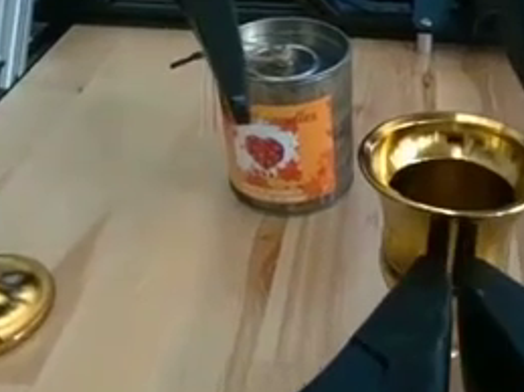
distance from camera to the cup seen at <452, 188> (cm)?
Approx. 11.4 cm.

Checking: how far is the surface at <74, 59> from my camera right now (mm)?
Approx. 561 mm.

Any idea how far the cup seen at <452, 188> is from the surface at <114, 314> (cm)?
Approx. 26.2 cm.

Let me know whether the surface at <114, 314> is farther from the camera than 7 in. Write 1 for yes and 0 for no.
1

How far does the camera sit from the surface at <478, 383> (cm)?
Approx. 8.6 cm.

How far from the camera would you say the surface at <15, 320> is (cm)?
Approx. 34.1 cm.

